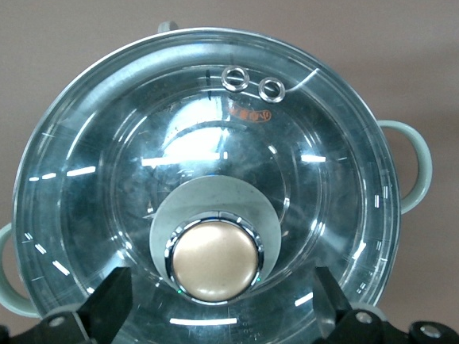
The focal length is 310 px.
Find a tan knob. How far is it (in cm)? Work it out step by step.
Position in the image: (216, 259)
Edge pixels: (186, 292), (243, 229)
Size in the image = √((243 - 186)² + (292 - 229)²) = 85 px
True size ≈ 3.8 cm
Distance from the camera = focal length × true size / size in the image = 310 × 3.8 / 85 = 13.9 cm
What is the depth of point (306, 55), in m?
0.181
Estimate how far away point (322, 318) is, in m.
0.130
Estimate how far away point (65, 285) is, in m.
0.200
